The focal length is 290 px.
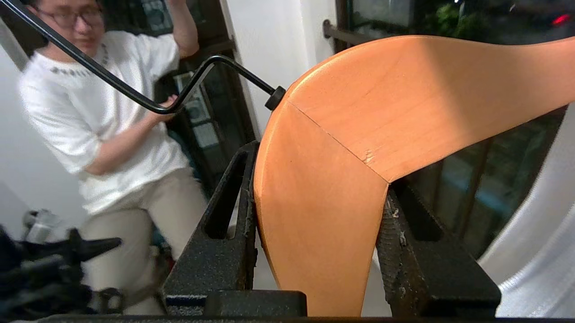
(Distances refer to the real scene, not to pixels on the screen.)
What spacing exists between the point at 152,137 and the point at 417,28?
100.5cm

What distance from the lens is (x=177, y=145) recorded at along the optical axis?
4.140 feet

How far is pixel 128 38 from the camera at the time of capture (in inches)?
43.38

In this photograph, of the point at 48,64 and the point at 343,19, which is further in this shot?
the point at 343,19

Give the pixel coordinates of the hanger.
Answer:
(382,98)

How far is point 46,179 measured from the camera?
4.197 feet

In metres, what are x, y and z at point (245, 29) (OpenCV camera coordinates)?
(-0.189, -0.588, 1.288)

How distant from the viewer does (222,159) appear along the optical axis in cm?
171.5

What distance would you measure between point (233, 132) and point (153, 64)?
618 millimetres

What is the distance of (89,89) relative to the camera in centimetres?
98.8

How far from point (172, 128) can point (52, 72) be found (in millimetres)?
474

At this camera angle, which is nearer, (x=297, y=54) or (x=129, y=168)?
(x=129, y=168)

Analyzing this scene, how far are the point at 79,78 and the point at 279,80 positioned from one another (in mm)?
825

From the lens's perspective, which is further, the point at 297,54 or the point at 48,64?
the point at 297,54

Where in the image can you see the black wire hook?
[180, 96]

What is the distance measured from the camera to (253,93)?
1431mm

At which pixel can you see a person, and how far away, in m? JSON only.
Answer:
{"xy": [112, 112], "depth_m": 1.046}

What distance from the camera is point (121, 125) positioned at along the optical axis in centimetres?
107.3

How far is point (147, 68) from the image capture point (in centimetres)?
113.0

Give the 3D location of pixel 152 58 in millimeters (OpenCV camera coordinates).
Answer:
(-525, -406, 1132)
